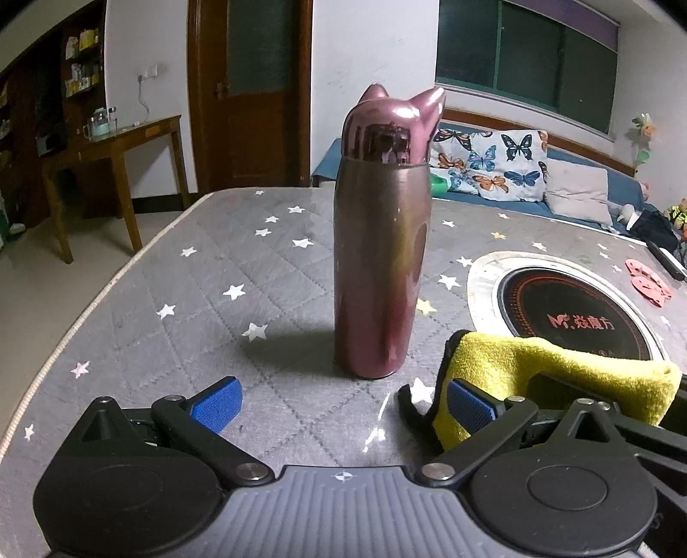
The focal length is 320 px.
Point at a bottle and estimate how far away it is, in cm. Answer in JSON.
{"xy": [382, 198], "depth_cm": 15.4}
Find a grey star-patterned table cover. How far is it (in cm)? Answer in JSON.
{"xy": [247, 260], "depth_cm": 36.7}
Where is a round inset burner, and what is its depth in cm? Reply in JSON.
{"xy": [549, 304], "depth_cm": 32.7}
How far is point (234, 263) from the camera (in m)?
0.361
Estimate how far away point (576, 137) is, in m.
1.946
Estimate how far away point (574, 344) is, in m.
0.272
